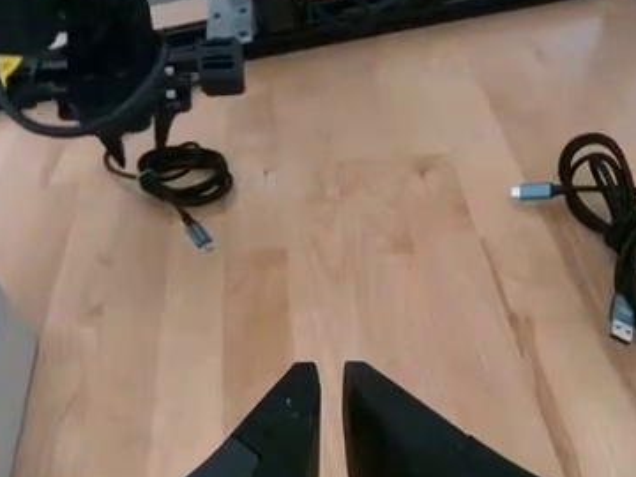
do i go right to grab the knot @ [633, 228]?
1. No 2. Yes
2
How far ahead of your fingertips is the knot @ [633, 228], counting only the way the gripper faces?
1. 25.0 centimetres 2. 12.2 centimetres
1
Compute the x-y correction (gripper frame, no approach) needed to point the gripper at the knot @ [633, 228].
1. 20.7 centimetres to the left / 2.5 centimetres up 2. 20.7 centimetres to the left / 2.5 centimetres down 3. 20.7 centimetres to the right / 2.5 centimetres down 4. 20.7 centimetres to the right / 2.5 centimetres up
3
